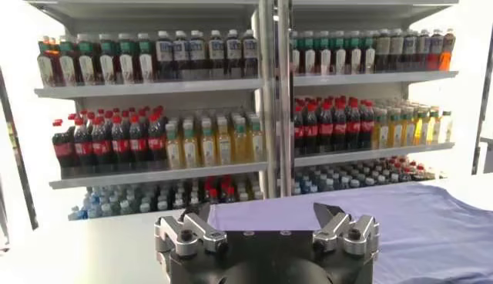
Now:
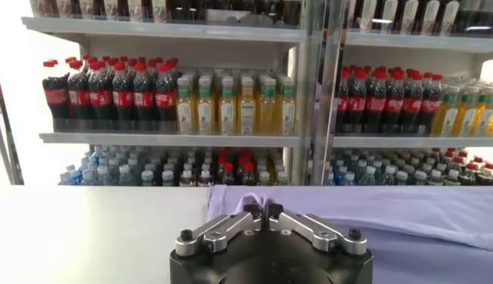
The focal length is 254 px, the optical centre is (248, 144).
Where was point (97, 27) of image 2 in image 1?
[97, 91]
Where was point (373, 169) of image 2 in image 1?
[332, 180]
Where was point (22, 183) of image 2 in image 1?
[37, 225]
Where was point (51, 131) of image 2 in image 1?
[59, 179]
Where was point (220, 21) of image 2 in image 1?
[196, 78]
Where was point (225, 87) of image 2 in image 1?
[204, 128]
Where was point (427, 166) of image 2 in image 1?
[375, 173]
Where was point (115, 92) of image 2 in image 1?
[114, 141]
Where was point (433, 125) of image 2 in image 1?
[372, 140]
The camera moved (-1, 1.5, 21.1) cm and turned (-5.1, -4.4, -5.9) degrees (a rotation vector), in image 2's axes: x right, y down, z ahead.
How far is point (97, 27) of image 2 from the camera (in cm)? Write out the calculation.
In image 1: (97, 91)
Lens distortion: small
Without the rotation = (97, 91) rotated by (5.1, 4.4, 5.9) degrees = (126, 55)
Disparity in x = 126 - 97 = 29 px
Pixels from centre = 126 - 248 = -122 px
Depth = (focal length * move right - pixels from centre * move ahead) / disparity = (254 * (-1) - (-122) * 21.1) / 29 = (-254 - (-2574.2)) / 29 = 2320.2 / 29 = 80.0 cm
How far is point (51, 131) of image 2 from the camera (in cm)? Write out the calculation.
In image 1: (59, 179)
Lens distortion: small
Without the rotation = (59, 179) rotated by (5.1, 4.4, 5.9) degrees = (87, 138)
Disparity in x = 87 - 51 = 36 px
Pixels from centre = 87 - 248 = -161 px
Depth = (focal length * move right - pixels from centre * move ahead) / disparity = (254 * (-1) - (-161) * 21.1) / 36 = (-254 - (-3397.1)) / 36 = 3143.1 / 36 = 87.3 cm
